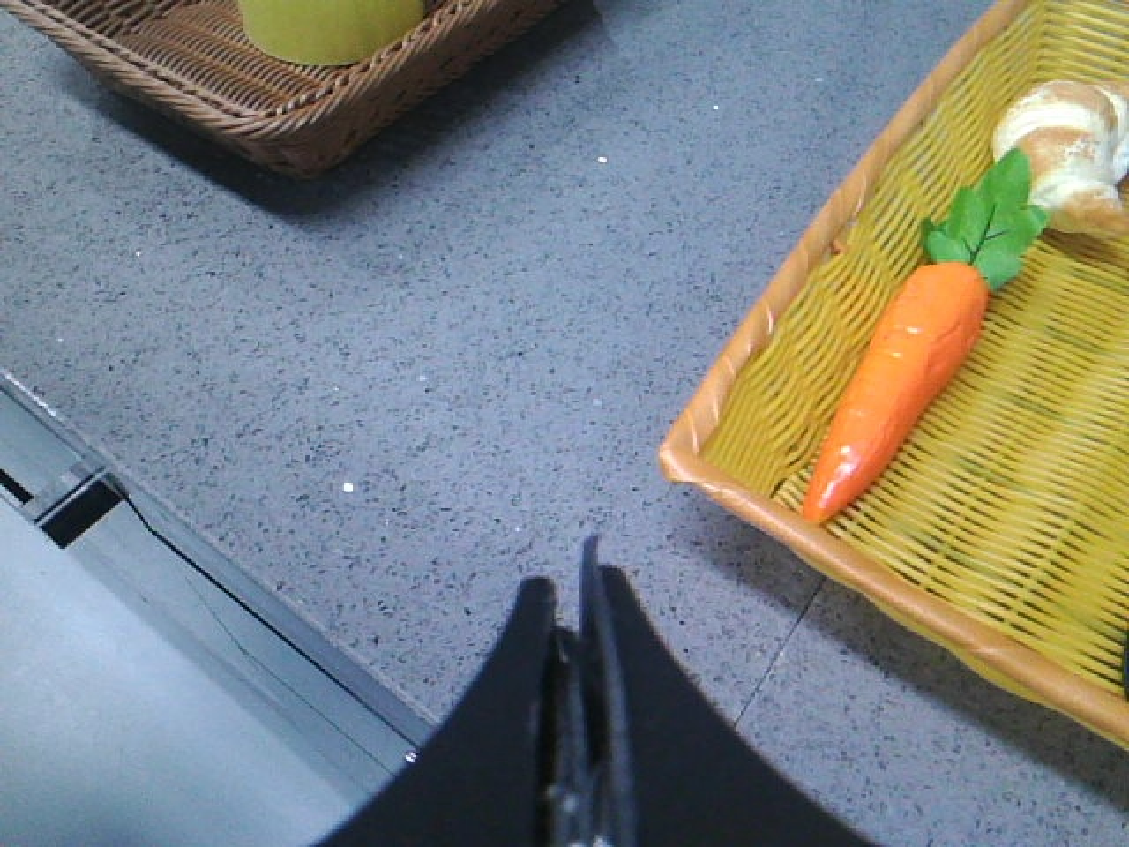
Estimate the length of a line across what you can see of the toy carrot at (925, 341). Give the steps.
Real span: about 3.7 cm
Edge pixels: (883, 315), (961, 363)
Span in pixels = sqrt((961 - 883)^2 + (363 - 315)^2) = 92 px
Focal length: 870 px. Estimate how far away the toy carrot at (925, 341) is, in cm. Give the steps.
Distance = focal length * real span / span in pixels = 870 * 3.7 / 92 = 35.0 cm
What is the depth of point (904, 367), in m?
0.352
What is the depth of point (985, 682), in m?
0.315
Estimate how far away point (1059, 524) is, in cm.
34.4
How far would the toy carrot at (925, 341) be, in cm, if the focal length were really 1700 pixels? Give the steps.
Distance = focal length * real span / span in pixels = 1700 * 3.7 / 92 = 68.4 cm
